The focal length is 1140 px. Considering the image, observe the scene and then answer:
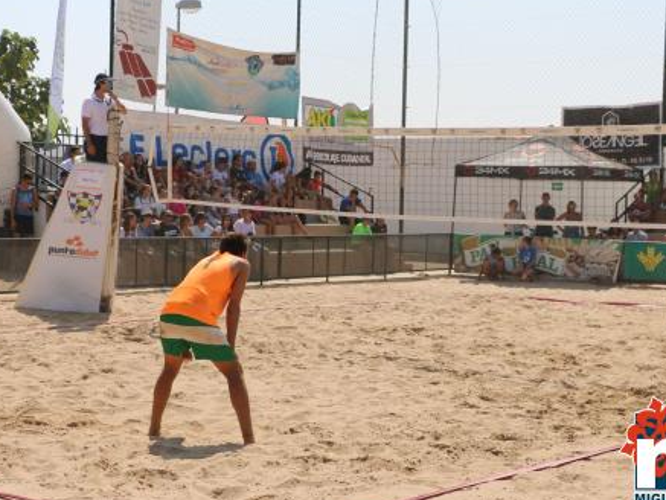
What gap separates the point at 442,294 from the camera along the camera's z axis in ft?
49.5

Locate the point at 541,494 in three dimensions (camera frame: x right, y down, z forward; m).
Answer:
(0.94, 1.10, 5.17)

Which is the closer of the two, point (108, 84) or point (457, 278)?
point (108, 84)

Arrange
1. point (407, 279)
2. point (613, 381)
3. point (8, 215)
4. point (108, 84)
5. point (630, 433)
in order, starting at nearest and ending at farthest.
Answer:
point (630, 433)
point (613, 381)
point (108, 84)
point (8, 215)
point (407, 279)

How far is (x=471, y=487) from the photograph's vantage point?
5284 mm

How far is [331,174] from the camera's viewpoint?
21.1 meters

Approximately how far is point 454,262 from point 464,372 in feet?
35.8

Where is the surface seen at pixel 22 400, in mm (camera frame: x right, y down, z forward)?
(-1969, 951, 7196)

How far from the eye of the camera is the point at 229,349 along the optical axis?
6.10 m

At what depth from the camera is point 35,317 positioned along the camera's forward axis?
36.0 ft

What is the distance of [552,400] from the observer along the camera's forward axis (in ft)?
25.1

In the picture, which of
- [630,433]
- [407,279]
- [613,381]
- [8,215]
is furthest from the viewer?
[407,279]

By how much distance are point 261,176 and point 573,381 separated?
12.3 meters

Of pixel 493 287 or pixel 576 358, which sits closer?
pixel 576 358

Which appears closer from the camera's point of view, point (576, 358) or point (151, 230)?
point (576, 358)

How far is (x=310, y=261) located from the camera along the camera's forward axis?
1645cm

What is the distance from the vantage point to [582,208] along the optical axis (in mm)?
19004

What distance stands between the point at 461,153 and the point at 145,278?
9.80 m

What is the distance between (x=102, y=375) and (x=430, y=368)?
249 cm

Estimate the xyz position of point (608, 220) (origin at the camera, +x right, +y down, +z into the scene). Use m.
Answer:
(4.88, -0.53, 20.27)

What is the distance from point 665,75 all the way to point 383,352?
1198cm

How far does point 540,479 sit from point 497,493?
345 mm

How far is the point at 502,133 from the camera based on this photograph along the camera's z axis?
1165cm
